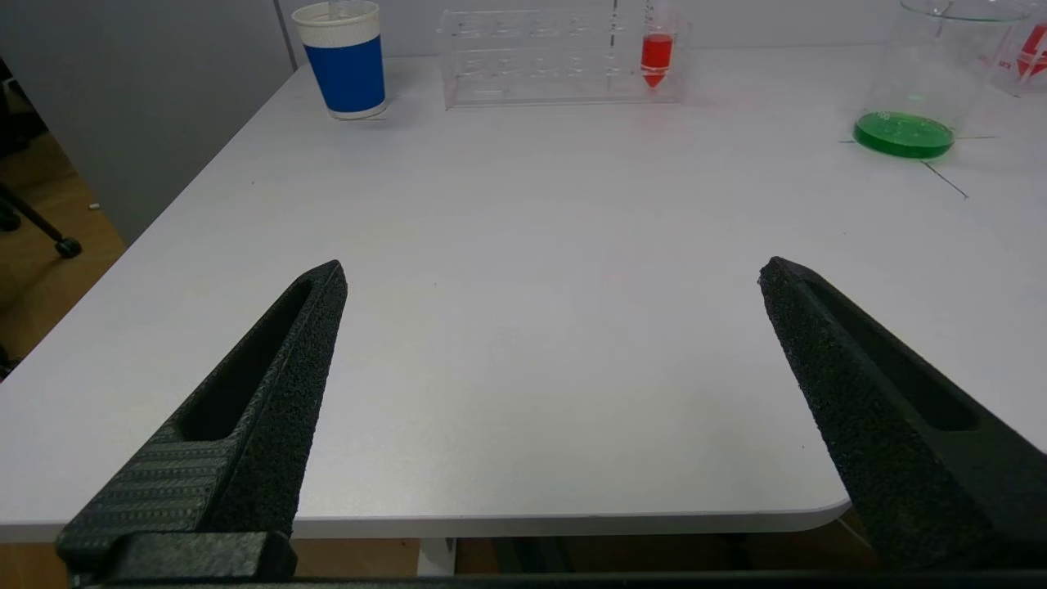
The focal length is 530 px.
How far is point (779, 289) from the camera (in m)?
0.11
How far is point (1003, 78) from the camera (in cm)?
54.5
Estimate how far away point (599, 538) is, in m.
0.24
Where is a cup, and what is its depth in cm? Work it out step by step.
Location: (343, 39)
Edge pixels: (310, 62), (381, 57)
Apparent size = sqrt((381 - 310)^2 + (62 - 57)^2) = 71 px
Actual size: about 6.7 cm
Depth = focal length * actual size / apparent size = 530 * 6.7 / 71 = 50.0 cm
